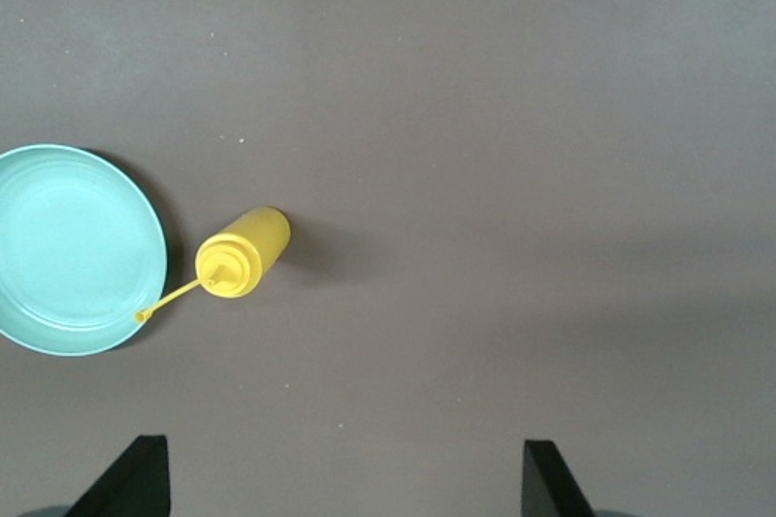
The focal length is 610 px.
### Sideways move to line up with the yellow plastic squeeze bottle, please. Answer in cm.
9.3 to the left

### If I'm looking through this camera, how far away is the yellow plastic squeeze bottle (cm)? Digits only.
41.5

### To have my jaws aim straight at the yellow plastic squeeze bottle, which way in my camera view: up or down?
up

